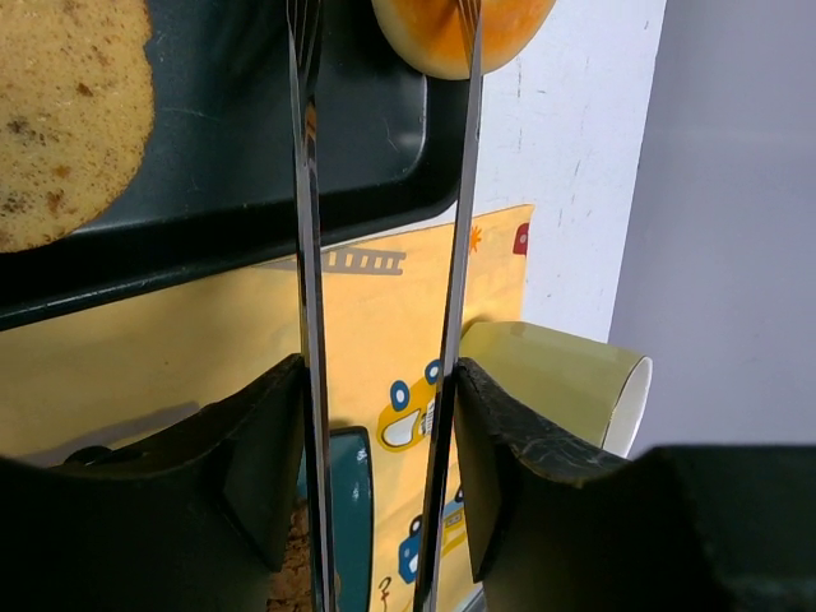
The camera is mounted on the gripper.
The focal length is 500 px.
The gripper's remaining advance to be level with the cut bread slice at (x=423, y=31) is 12.6 centimeters.
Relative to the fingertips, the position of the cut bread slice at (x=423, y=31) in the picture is higher.
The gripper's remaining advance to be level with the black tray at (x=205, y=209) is 5.8 centimeters.
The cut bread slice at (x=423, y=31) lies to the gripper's right.
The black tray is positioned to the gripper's left.
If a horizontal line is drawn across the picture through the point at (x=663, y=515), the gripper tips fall above it.
